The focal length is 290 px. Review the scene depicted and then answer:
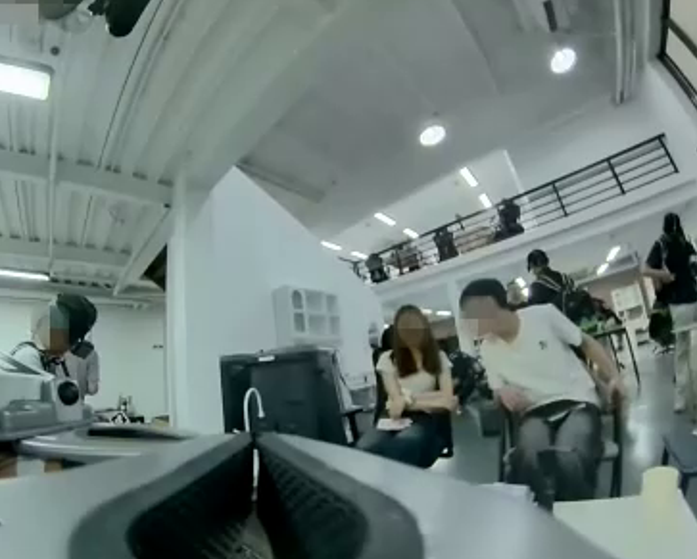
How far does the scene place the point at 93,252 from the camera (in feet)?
8.399

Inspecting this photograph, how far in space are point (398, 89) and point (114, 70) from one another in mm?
5059

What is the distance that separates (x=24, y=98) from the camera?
848mm

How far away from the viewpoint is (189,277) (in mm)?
1656

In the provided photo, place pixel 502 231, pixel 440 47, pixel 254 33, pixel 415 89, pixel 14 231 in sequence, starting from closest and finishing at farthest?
1. pixel 254 33
2. pixel 14 231
3. pixel 440 47
4. pixel 415 89
5. pixel 502 231

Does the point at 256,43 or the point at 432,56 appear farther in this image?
the point at 432,56

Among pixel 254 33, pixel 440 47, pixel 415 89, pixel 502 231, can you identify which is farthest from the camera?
pixel 502 231

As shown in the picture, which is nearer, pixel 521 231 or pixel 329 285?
pixel 329 285

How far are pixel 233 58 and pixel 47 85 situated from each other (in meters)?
0.975

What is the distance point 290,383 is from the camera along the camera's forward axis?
5.636 ft

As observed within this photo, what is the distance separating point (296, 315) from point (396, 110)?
4.616m

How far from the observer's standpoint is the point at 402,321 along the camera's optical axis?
167.3 centimetres

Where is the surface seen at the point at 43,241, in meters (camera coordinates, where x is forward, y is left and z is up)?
(2.084, 3.376, 0.497)

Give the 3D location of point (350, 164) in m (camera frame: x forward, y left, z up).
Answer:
(6.676, -0.124, 2.684)

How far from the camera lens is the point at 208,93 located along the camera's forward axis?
143.4 centimetres

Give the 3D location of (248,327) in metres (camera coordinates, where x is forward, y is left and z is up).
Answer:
(2.805, 1.003, -0.497)

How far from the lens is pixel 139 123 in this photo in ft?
4.699

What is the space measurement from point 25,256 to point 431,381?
4.116 meters

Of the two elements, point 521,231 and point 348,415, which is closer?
point 348,415

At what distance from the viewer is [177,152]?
1.794m

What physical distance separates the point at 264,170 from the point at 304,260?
11.278 ft

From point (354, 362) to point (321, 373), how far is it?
251.6 cm

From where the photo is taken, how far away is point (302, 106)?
4.893 m
